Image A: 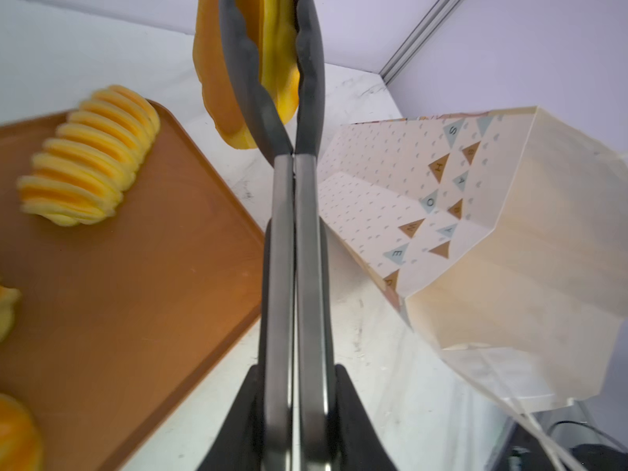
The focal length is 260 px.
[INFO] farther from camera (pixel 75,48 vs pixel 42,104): pixel 75,48
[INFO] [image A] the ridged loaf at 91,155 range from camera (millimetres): 212
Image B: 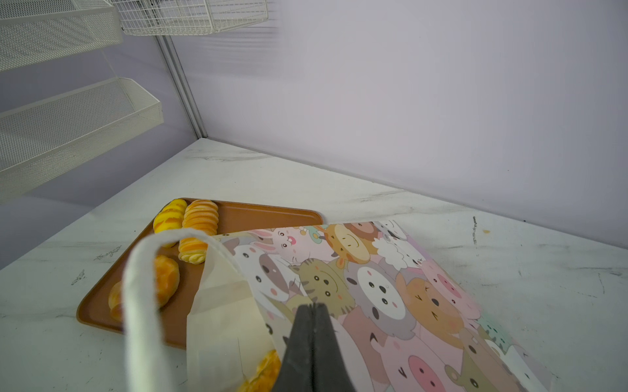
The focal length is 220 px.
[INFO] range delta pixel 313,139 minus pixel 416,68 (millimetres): 204
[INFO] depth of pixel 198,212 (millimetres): 455
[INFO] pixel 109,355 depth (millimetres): 320
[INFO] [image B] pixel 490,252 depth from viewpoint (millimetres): 394
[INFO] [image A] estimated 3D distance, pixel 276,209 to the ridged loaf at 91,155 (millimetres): 223
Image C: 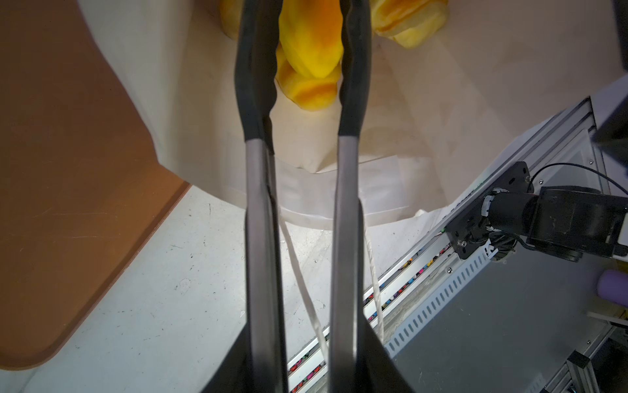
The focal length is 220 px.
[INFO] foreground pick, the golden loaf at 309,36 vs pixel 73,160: golden loaf at 309,36
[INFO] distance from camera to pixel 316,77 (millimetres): 168
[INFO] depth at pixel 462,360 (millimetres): 423
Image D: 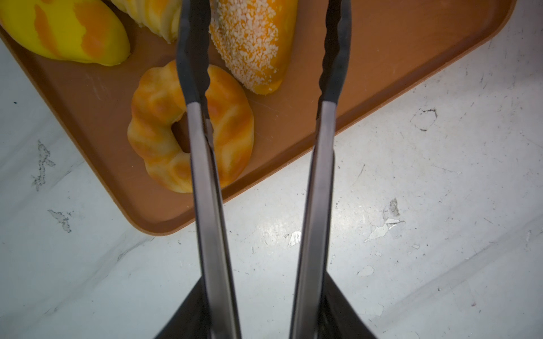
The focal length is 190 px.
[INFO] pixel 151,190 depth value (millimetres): 187
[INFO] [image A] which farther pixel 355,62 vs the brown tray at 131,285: pixel 355,62
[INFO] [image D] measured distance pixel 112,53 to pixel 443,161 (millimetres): 306
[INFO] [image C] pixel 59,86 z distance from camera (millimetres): 213
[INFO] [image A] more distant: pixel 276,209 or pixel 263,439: pixel 276,209
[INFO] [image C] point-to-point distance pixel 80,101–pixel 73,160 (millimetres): 55
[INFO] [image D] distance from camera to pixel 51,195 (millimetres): 193
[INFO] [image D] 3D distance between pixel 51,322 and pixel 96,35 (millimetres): 293
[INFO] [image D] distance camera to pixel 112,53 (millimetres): 148
